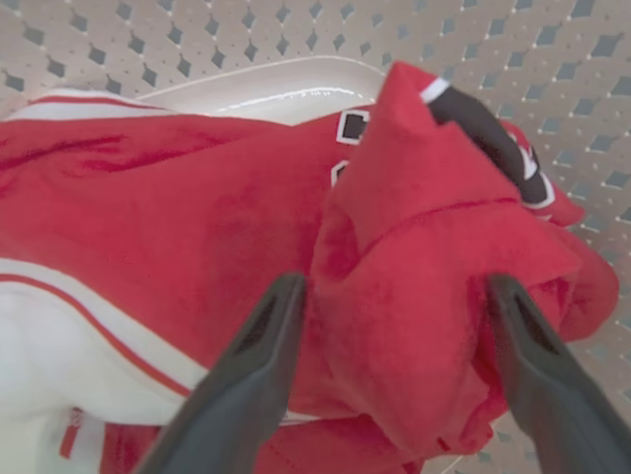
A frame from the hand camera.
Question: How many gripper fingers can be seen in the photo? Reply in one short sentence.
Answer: There are two gripper fingers in view.

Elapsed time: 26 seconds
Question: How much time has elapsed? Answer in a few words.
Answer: 26 seconds

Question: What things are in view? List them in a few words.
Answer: Red and white fabric, perforated plastic basket, two gripper fingers

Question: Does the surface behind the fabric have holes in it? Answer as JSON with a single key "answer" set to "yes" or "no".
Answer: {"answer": "yes"}

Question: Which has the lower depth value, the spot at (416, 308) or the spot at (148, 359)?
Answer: The nearer one is the spot at (416, 308).

